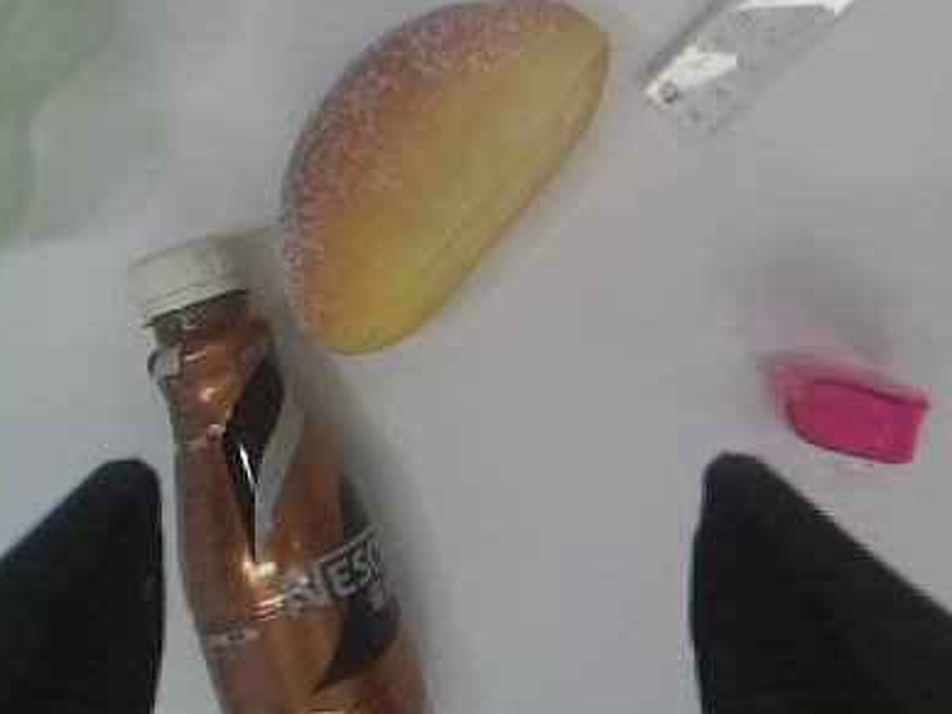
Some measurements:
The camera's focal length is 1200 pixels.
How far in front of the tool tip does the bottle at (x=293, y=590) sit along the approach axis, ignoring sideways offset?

0.171 m

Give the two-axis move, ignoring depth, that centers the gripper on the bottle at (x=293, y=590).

left: 0.034 m, then down: 0.138 m

